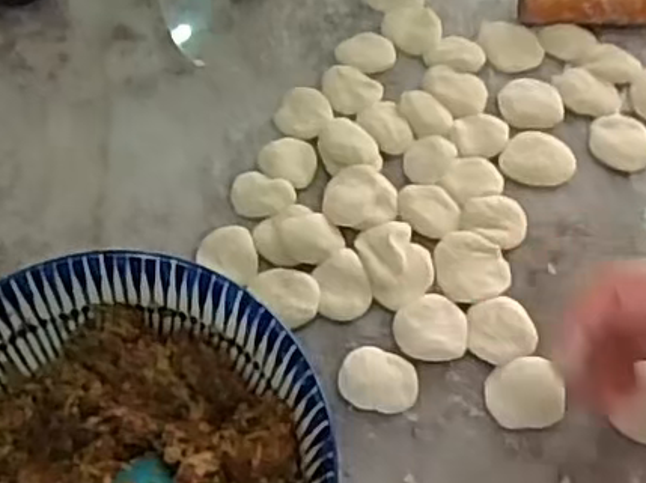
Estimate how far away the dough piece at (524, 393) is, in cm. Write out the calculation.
Endpoints: (483, 393), (565, 393)
Physical size: about 4.4 cm
Size in pixels = 565 - 483 = 82 px
Focal length: about 880 px
Depth = focal length * physical size / size in pixels = 880 * 4.4 / 82 = 47.2 cm
